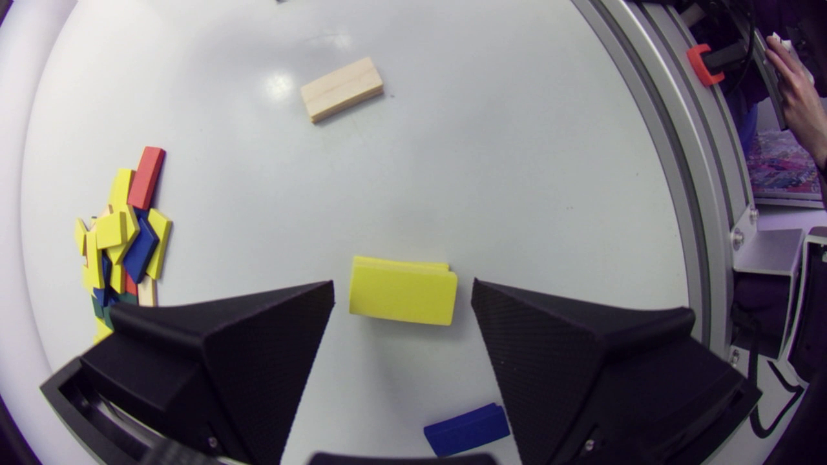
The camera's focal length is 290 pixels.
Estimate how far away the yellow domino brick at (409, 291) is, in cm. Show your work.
Actual size ≈ 4.4 cm
Endpoints: (351, 285), (455, 296)
Apparent size = √((455 − 351)² + (296 − 285)²) = 105 px
Depth = focal length × actual size / apparent size = 290 × 4.4 / 105 = 12.2 cm
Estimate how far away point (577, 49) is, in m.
0.140
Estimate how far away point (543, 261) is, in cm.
13.3
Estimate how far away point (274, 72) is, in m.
0.146
